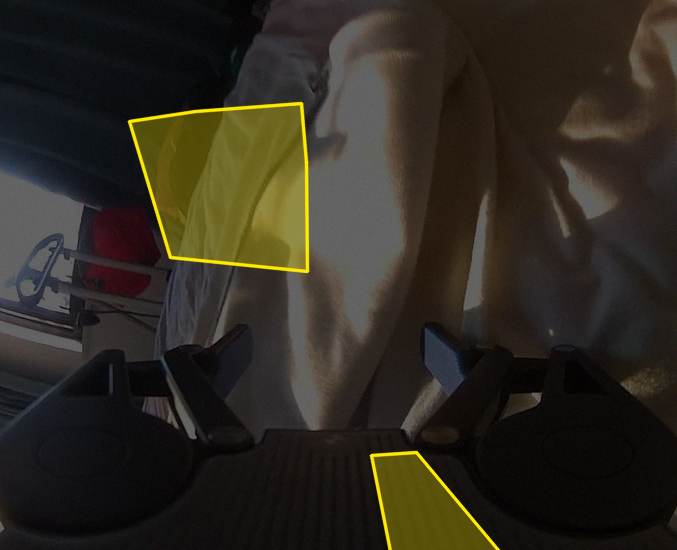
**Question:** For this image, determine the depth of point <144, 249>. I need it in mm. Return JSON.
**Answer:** {"result_mm": 1149}

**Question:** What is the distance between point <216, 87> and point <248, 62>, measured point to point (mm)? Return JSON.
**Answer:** {"result_mm": 617}

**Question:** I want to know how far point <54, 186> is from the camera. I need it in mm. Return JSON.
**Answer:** {"result_mm": 1089}

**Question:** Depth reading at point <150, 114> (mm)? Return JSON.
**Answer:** {"result_mm": 1198}

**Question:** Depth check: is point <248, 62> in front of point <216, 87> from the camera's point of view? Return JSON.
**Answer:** {"result": true}

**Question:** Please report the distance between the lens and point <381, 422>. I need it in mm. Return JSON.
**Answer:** {"result_mm": 147}

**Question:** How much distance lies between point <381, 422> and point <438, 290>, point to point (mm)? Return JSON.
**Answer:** {"result_mm": 63}

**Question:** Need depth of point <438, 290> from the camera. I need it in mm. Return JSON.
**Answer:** {"result_mm": 152}

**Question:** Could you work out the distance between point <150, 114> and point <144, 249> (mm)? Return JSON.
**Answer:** {"result_mm": 550}

